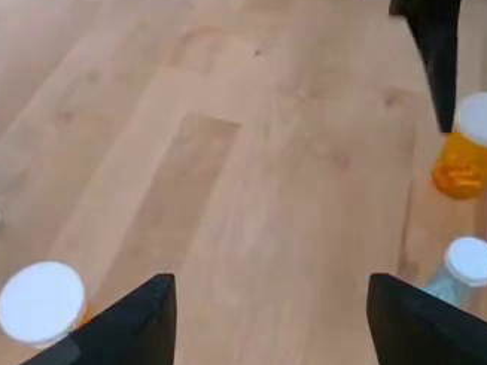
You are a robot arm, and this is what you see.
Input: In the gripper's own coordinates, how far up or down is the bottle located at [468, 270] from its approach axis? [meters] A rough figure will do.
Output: down by 0.06
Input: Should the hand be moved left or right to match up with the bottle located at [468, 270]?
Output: right
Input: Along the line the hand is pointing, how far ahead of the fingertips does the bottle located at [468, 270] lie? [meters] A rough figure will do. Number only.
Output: 0.13
